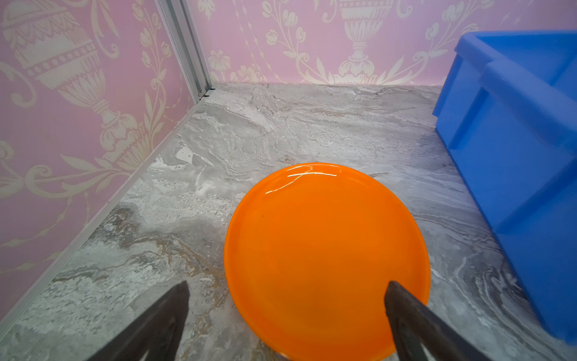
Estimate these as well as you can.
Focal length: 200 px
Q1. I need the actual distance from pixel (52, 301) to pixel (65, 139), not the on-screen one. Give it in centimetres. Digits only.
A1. 16.5

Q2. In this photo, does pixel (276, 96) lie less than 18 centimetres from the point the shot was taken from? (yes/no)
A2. no

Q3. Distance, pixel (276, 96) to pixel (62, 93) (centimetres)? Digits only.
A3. 26.9

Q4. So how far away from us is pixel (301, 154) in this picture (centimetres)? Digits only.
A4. 25.0

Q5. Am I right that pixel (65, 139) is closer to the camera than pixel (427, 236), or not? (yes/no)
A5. no

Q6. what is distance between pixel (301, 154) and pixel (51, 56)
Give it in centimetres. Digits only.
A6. 28.6

